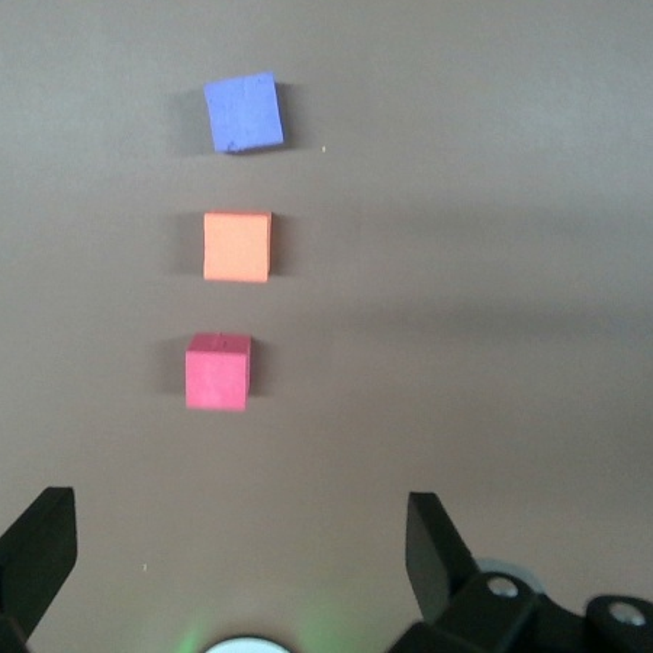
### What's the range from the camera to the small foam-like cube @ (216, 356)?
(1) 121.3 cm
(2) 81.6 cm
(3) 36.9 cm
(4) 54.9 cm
(4) 54.9 cm

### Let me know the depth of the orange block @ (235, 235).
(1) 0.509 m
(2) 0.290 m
(1) 0.509 m

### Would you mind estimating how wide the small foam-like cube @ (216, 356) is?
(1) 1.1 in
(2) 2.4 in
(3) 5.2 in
(2) 2.4 in

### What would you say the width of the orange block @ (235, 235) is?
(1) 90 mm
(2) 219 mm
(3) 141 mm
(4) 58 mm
(4) 58 mm

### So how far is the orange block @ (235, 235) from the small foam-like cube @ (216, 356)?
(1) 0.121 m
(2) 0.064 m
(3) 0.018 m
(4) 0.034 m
(1) 0.121 m

